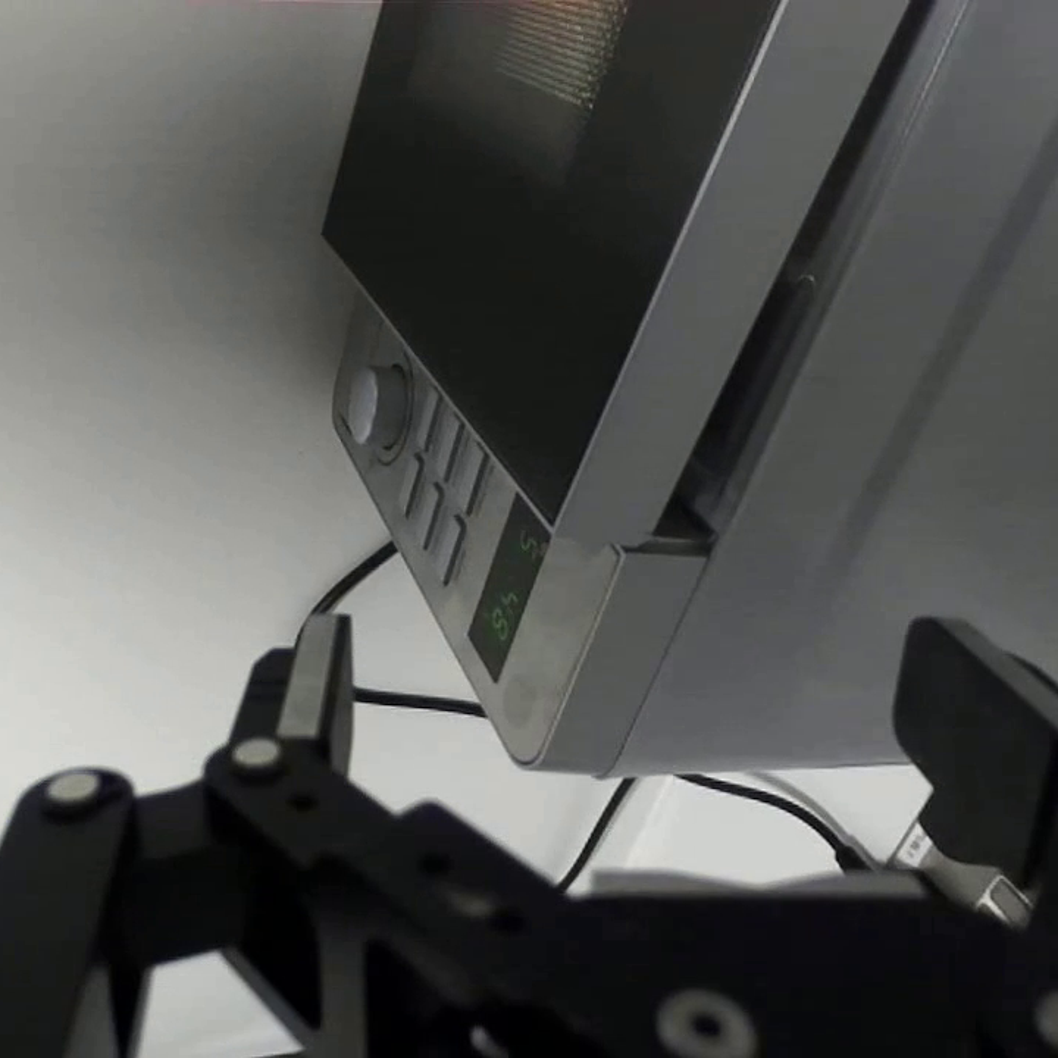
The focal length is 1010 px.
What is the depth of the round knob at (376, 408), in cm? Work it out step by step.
Real size ≈ 3.0 cm
Edges: (371, 445), (383, 366)
Size in the image = √((383 − 371)² + (445 − 366)²) = 80 px
Distance = focal length × real size ÷ size in the image = 1010 × 3.0 ÷ 80 = 37.9 cm
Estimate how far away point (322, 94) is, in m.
0.406
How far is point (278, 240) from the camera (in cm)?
43.0
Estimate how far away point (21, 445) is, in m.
0.444
